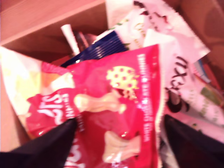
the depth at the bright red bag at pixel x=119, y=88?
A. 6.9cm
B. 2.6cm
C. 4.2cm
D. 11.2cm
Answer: D
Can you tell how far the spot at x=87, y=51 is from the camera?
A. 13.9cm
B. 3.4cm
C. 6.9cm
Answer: A
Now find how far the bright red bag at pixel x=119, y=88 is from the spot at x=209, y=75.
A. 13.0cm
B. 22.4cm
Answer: A
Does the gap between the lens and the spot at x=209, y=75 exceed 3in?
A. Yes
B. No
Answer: A
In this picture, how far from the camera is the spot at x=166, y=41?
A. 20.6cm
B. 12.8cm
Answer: B
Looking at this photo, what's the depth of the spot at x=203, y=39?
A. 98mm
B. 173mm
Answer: B
